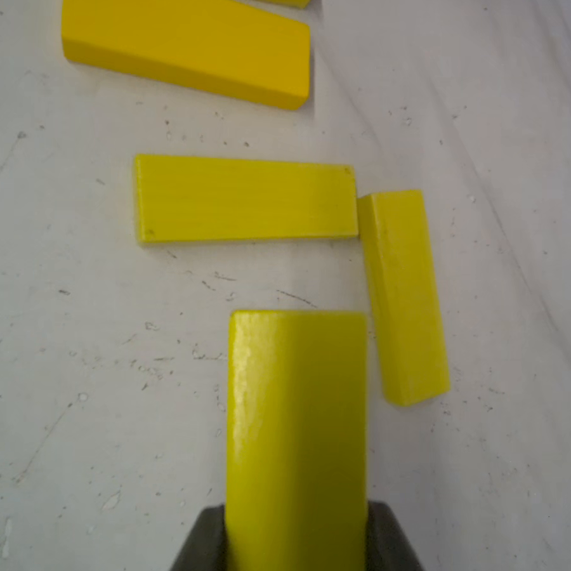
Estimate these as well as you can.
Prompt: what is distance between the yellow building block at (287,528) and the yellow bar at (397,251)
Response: ~5.4 in

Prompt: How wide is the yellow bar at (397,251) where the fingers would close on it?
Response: ~1.3 in

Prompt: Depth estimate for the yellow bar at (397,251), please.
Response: ~7.7 in

